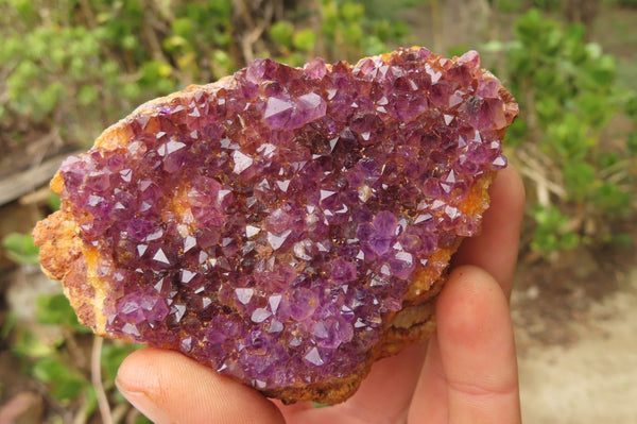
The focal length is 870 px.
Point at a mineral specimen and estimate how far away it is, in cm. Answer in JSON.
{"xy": [281, 217], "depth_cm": 19.2}
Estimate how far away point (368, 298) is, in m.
0.196
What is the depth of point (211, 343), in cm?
19.8
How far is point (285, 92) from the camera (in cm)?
19.5
